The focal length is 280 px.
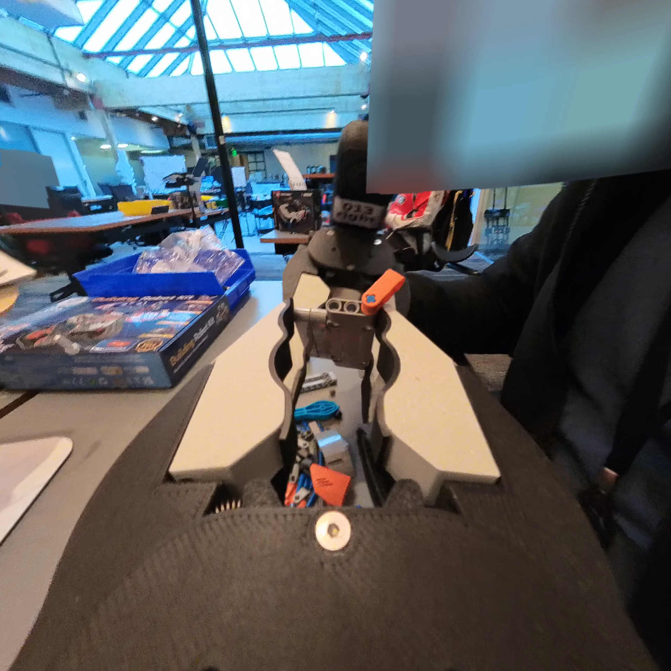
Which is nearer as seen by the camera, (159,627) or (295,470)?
(159,627)

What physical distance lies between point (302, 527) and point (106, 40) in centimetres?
813.4

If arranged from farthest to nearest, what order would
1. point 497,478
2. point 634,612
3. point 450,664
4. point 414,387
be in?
point 634,612
point 414,387
point 497,478
point 450,664

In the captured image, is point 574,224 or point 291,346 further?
point 574,224

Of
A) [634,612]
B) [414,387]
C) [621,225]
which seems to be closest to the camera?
[414,387]

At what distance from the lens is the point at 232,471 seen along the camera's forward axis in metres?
0.062

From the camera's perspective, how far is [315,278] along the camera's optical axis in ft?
0.703

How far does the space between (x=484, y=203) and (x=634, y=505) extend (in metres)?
4.443

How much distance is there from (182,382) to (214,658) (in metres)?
0.419

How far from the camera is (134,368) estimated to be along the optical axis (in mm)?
372

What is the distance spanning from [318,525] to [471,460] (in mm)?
37

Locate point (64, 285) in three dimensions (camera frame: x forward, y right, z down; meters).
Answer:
(3.182, -3.064, -0.571)

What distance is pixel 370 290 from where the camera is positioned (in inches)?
4.86

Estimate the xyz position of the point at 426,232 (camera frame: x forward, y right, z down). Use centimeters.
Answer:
(195.3, 63.4, -71.6)

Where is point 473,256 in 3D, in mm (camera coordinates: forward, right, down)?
(3622, 1779, -1019)

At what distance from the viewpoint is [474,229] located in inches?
148.71

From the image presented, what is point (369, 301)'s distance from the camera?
4.62 inches

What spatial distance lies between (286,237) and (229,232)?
11.570 ft

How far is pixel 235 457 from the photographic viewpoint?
2.56 inches

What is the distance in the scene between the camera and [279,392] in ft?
0.271

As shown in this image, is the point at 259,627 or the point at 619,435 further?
the point at 619,435

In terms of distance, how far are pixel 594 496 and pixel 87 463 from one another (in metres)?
0.448

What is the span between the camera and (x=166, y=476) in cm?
6.2
